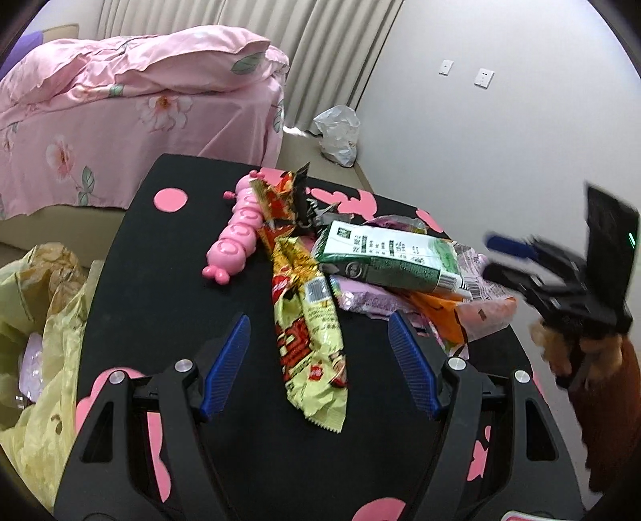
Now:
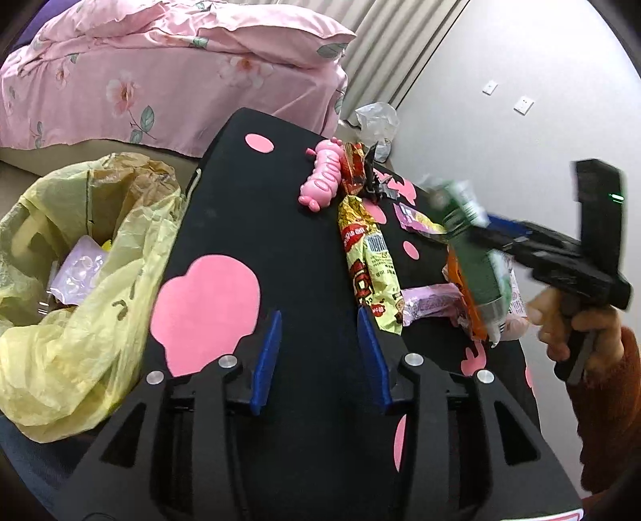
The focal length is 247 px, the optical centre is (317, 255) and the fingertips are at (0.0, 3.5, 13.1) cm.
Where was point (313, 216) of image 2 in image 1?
[224, 288]
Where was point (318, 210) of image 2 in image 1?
[228, 280]
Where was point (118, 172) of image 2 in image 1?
[38, 270]
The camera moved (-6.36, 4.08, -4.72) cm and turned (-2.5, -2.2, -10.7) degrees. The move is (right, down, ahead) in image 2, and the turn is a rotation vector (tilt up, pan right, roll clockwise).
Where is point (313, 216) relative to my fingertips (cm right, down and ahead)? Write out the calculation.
Same point in image 1: (224, 288)
Lens distortion: small
Corrected for the turn = (224, 288) rotated by (2.5, 2.2, 10.7) degrees = (232, 260)
Parallax in x = 232 − 313 = -81 px
Pixels from centre = 232 − 317 = -85 px
Depth = (focal length × move right − pixels from centre × move ahead) / parallax = (247 × (-6.36) − (-85) × (-4.72)) / (-81) = (-1570.92 − 401.2) / (-81) = -1972.12 / (-81) = 24.3 cm
Right of the camera = (x − centre x) × depth / focal length = (313 − 317) × 24.3 / 247 = -0.4 cm
Down from the camera = (y − centre y) × depth / focal length = (216 − 255) × 24.3 / 247 = -3.8 cm
From the fingertips = (right, down, depth) − fingertips = (-0.4, -3.8, 24.3) − (0.0, 3.5, 13.1) = (-0.4, -7.3, 11.2) cm
Is that point where the fingertips would close? no
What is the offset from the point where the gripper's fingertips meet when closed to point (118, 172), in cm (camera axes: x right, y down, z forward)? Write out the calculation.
Same point in image 1: (38, 270)
Lens distortion: too large to triangulate
Estimated depth ≈ 17.0 cm
Right of the camera ≈ -19.3 cm
Down from the camera ≈ -8.0 cm
From the fingertips = (right, down, depth) − fingertips = (-19.3, -8.0, 17.0) − (0.0, 3.5, 13.1) = (-19.3, -11.5, 3.9) cm
Is that point where the fingertips would close? no
